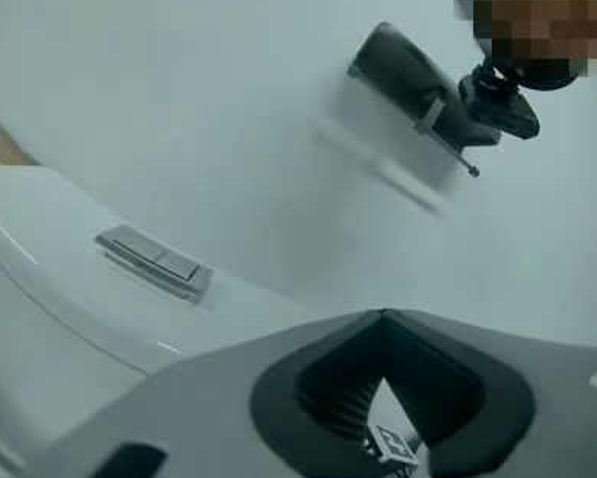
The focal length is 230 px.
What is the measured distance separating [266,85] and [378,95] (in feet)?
0.610

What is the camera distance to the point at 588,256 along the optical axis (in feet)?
1.720

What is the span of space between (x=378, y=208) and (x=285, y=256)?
0.577ft

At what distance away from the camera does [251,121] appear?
336 millimetres

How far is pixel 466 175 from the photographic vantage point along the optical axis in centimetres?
38.2

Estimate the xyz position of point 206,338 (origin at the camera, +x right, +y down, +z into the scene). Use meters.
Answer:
(-0.165, 0.172, 0.417)

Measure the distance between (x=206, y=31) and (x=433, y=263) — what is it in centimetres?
58.8

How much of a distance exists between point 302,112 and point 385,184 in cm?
18.6

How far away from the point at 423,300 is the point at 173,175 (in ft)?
1.660

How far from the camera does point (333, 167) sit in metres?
0.362

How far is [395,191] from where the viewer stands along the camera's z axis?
0.379 metres

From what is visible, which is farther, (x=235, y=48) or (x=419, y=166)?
(x=419, y=166)

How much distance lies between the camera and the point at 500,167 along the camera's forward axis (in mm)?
383

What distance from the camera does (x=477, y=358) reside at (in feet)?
0.192

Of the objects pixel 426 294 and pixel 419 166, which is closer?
pixel 419 166

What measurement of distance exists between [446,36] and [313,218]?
464 mm

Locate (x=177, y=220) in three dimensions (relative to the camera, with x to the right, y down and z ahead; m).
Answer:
(-0.187, -0.024, 0.365)

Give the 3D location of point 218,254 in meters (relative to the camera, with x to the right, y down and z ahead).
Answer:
(-0.125, 0.025, 0.383)

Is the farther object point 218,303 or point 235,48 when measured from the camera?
point 218,303

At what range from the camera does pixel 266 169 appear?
356 millimetres

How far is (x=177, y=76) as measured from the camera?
0.310 meters
